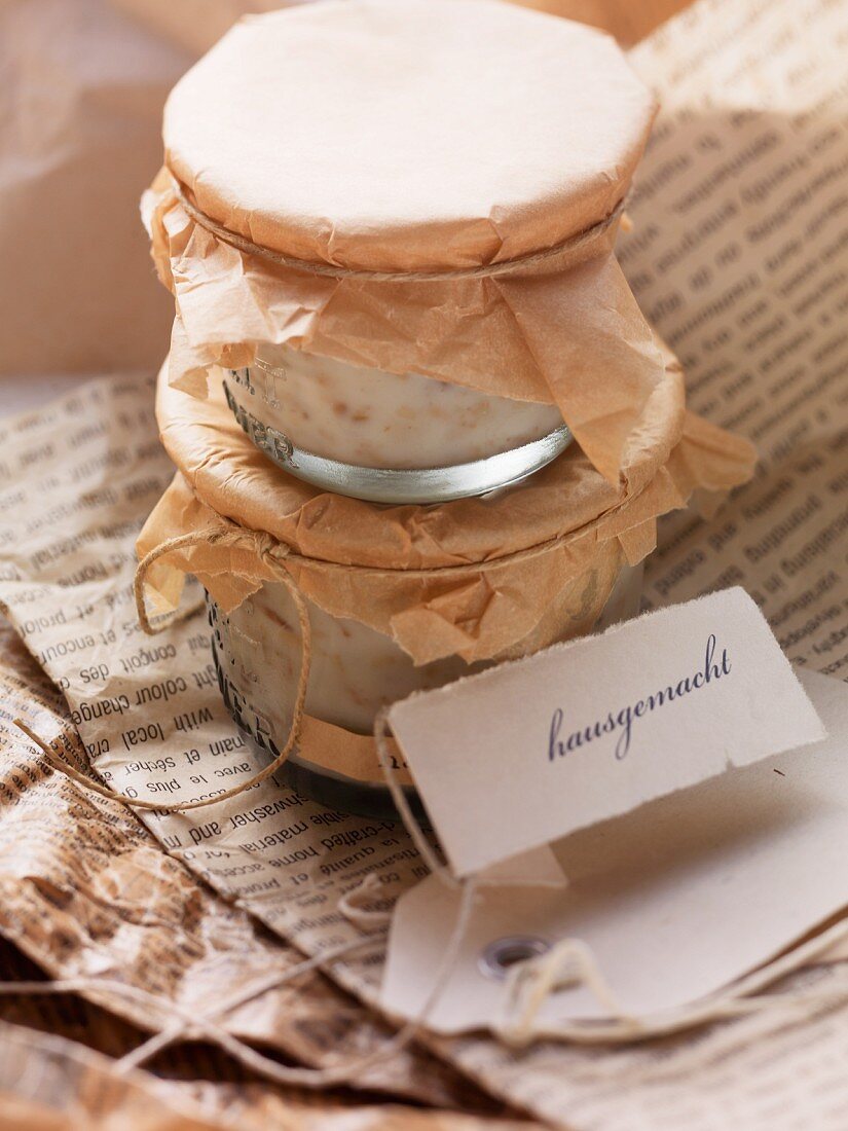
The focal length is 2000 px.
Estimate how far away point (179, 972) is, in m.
0.335
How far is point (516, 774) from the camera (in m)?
0.333
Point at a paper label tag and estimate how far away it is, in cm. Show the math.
Position in the image: (599, 727)
Endpoints: (416, 785), (786, 663)
Apparent span = √((786 − 416)² + (785 − 663)²) = 390 px
Real span ≈ 6.6 cm
Depth = focal length × real span / apparent span = 2000 × 6.6 / 390 = 33.8 cm
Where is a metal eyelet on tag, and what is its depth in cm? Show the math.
Position in the image: (510, 953)
Endpoints: (477, 968), (544, 940)
Apparent span = √((544 − 477)² + (968 − 940)²) = 73 px
Real span ≈ 1.2 cm
Depth = focal length × real span / apparent span = 2000 × 1.2 / 73 = 32.9 cm
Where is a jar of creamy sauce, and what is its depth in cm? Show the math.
Position in the image: (339, 680)
Endpoints: (224, 697), (637, 609)
Apparent span = √((637 − 224)² + (697 − 609)²) = 422 px
Real span ≈ 7.6 cm
Depth = focal length × real span / apparent span = 2000 × 7.6 / 422 = 36.0 cm
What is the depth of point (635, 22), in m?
0.440
